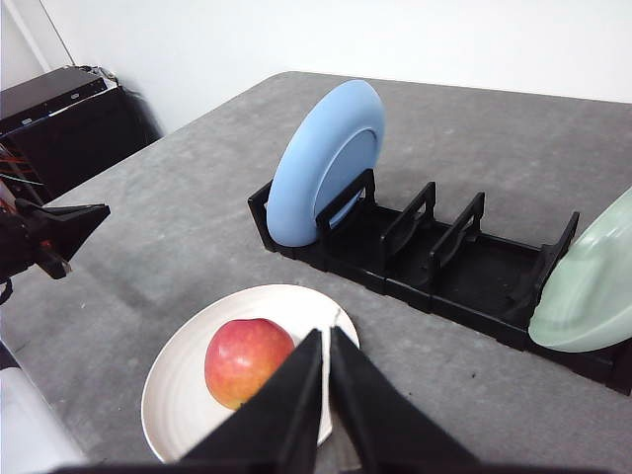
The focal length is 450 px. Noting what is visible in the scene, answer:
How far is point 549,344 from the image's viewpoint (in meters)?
0.33

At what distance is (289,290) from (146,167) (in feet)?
1.63

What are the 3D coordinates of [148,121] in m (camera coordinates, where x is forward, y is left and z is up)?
(1.769, 0.694, 0.449)

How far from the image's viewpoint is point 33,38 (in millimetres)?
1930

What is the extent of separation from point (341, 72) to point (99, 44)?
115.3 centimetres

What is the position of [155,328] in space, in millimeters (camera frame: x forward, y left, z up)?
(504, 190, -104)

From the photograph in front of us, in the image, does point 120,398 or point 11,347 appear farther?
point 11,347

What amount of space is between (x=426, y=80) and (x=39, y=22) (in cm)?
179.3

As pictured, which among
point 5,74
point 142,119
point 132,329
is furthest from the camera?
point 5,74

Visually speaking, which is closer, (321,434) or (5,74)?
(321,434)

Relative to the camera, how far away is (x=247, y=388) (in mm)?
358

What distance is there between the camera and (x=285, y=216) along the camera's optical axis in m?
0.44

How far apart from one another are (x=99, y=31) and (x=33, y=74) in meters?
0.63

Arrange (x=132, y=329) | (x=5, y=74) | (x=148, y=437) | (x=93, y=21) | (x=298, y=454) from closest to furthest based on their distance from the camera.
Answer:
(x=298, y=454), (x=148, y=437), (x=132, y=329), (x=93, y=21), (x=5, y=74)

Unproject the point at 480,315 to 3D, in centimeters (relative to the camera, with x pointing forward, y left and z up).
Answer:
(40.0, -13.9, -7.1)

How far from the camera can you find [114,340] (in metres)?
0.50

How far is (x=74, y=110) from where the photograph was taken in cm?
156.0

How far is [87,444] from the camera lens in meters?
0.41

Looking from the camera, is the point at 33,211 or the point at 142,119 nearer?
the point at 33,211

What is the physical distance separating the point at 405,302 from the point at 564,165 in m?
0.30

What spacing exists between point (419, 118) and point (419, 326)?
439 mm

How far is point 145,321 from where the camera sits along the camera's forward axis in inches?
20.30

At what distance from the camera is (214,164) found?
2.568 feet
